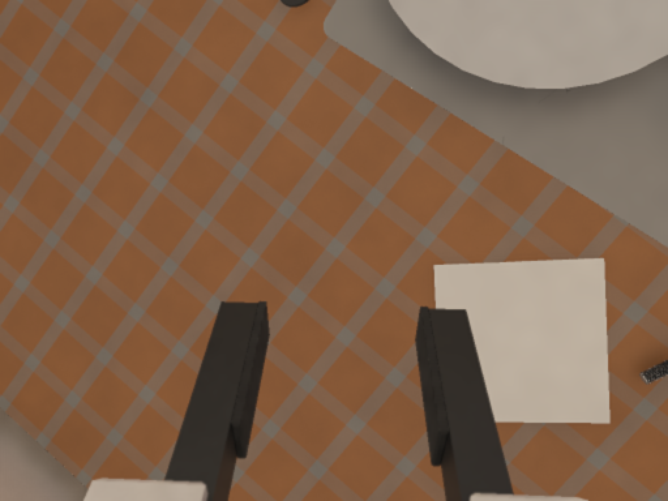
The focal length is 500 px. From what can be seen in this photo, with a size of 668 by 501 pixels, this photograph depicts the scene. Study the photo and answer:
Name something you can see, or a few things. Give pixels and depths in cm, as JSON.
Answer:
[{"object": "tile", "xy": [535, 335], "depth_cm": 30.6}]

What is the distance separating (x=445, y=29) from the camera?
295mm

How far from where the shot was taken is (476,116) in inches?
12.15

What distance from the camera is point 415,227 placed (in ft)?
1.043

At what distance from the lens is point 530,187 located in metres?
0.306

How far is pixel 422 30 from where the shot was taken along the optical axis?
294 millimetres

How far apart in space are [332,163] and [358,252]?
0.198 feet

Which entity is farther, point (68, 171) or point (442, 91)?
point (68, 171)

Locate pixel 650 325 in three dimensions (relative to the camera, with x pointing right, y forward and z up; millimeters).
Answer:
(189, 298, -45)

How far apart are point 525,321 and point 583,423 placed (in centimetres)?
7.2

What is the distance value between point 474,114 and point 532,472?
227mm

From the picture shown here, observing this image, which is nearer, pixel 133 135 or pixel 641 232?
pixel 641 232

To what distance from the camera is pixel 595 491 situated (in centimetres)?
30.7

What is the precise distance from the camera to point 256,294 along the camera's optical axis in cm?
33.7

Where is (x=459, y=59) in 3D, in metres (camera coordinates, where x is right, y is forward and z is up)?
(0.074, 0.291, 0.112)

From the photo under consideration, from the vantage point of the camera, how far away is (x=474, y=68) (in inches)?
11.39

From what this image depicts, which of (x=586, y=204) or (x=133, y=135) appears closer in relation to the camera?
(x=586, y=204)

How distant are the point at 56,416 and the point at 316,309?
0.697 feet
